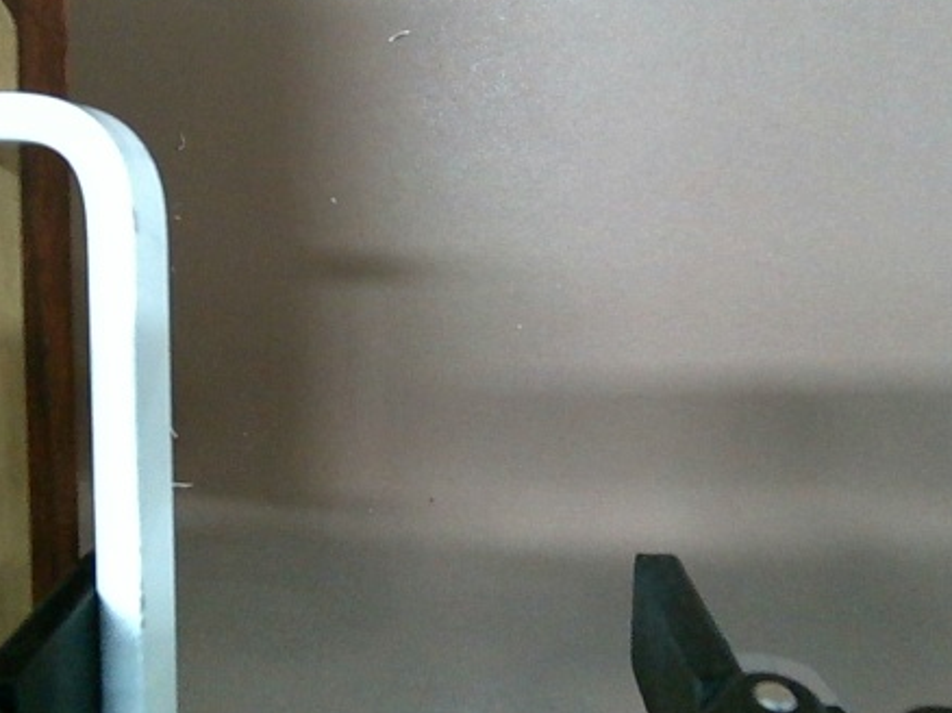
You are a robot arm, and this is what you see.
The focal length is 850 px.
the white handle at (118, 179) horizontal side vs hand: left
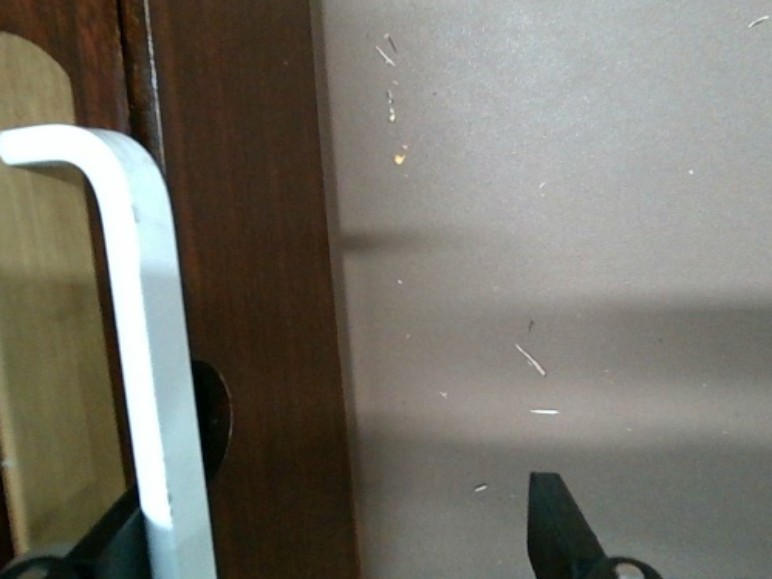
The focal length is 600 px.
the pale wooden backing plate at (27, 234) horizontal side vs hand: left
